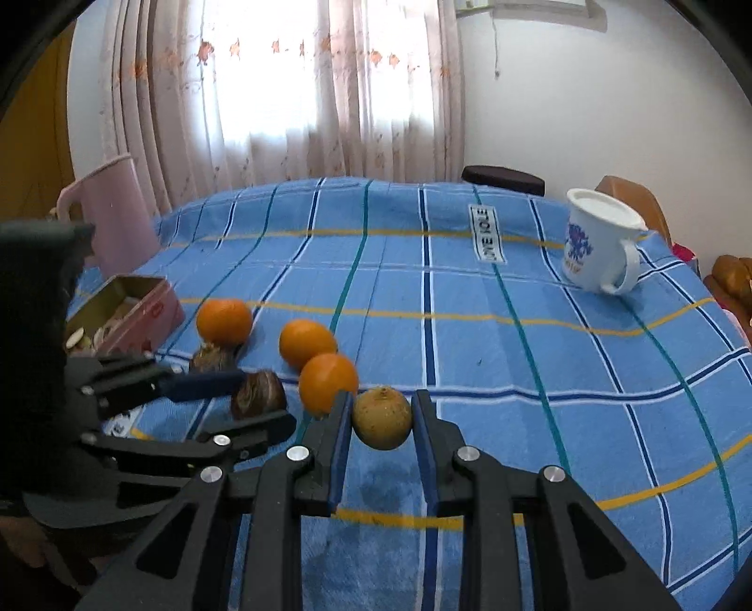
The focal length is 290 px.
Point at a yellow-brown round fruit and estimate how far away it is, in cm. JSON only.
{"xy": [382, 414], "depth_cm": 10.4}
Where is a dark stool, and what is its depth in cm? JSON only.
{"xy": [479, 175], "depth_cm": 166.2}
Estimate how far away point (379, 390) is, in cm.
11.3
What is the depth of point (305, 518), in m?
0.116
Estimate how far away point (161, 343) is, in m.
0.219
